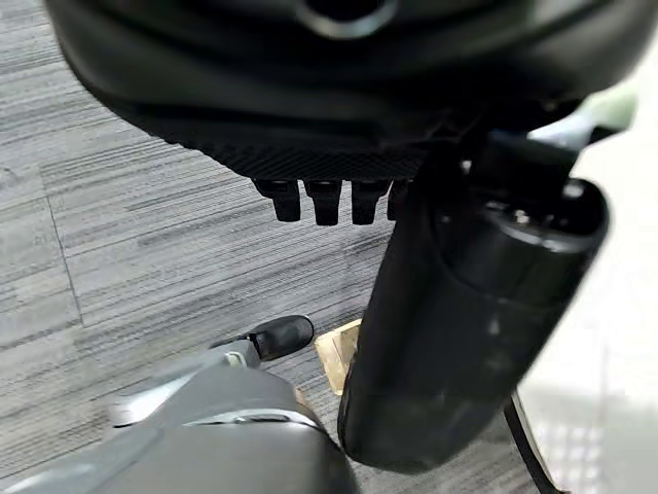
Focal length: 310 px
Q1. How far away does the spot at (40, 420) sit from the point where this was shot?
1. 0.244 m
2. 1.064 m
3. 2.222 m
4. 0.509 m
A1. 4. 0.509 m

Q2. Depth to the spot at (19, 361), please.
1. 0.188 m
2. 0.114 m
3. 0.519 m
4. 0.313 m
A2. 3. 0.519 m

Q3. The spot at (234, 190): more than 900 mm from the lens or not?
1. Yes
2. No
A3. 2. No

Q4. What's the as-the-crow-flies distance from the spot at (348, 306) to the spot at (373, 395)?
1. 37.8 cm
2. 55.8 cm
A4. 2. 55.8 cm

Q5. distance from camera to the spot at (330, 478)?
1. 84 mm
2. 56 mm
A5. 1. 84 mm

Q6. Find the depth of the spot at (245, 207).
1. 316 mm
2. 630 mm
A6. 2. 630 mm

